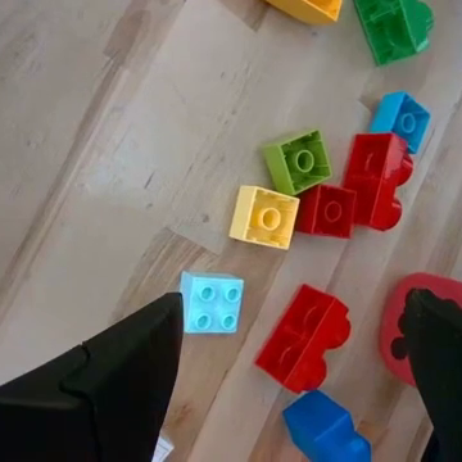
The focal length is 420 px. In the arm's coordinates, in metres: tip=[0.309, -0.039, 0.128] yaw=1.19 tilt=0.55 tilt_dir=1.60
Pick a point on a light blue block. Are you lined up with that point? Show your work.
Light blue block: pixel (211, 304)
Where the gripper would land: (150, 239)
Error right in the picture ≈ 0.027 m
Error up in the picture ≈ -0.036 m
Picture right, in the arm's axes = (cos(yaw), sin(yaw)) = (cos(1.19), sin(1.19)) = (0.372, 0.928)
Picture up, in the arm's axes = (-sin(yaw), cos(yaw)) = (-0.928, 0.372)
Move = error right × picture right + error up × picture up = 0.027 × (0.372, 0.928) + (-0.036) × (-0.928, 0.372) = (0.043, 0.012) m
Goal = tip + move = (0.309, -0.039) + (0.043, 0.012) = (0.352, -0.027) m
Distance to move = √(0.043² + 0.012²) = 0.045 m
Lined up (within 0.02 m)? 0.045 ≥ 0.02, so no
